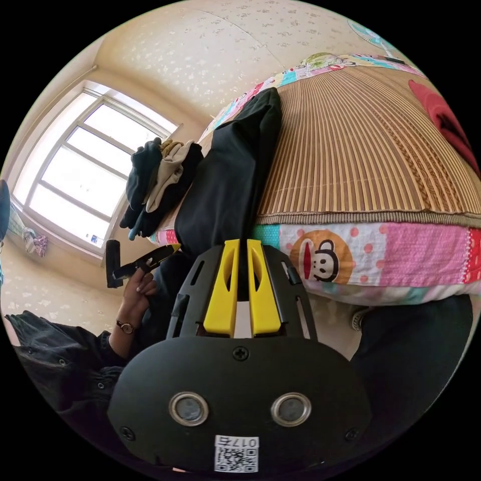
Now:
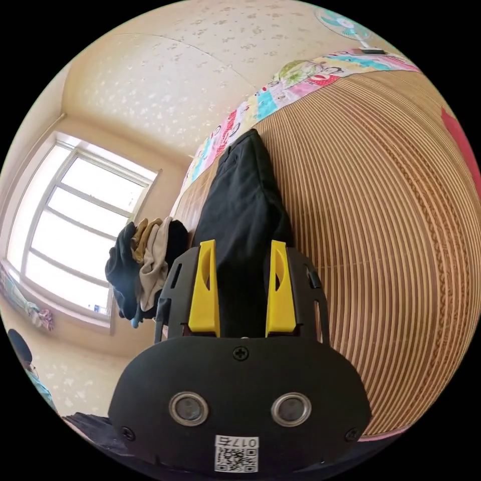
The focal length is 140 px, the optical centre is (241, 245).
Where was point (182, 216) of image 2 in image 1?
hidden
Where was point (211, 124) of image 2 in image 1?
[238, 91]
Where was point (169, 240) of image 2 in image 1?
[188, 154]
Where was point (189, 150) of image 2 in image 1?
[212, 111]
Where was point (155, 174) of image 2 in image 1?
[175, 127]
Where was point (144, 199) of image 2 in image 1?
hidden
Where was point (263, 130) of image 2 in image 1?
[281, 91]
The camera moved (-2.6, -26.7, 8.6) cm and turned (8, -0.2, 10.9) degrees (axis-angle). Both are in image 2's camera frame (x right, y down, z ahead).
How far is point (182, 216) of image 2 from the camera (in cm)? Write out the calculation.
In image 1: hidden, so can't triangulate
Depth ≈ 77.3 cm
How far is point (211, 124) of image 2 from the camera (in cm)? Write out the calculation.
In image 1: (238, 91)
Lens distortion: too large to triangulate
Depth ≈ 111.9 cm
